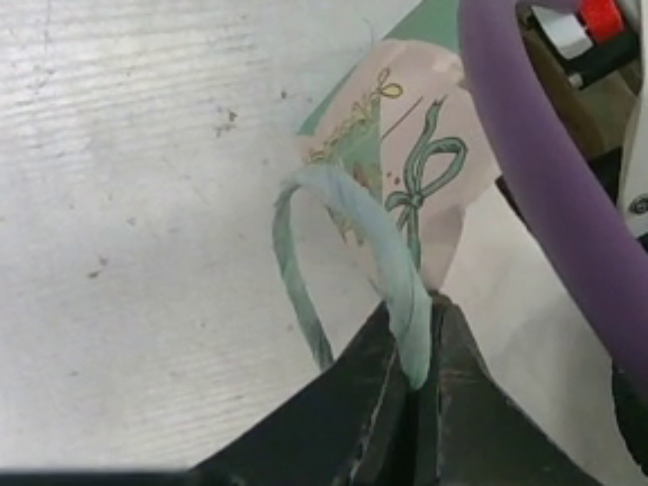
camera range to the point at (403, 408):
98 mm
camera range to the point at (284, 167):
386 mm
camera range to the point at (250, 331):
390 mm
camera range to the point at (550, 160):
87 mm
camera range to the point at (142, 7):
370 mm
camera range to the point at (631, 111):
190 mm
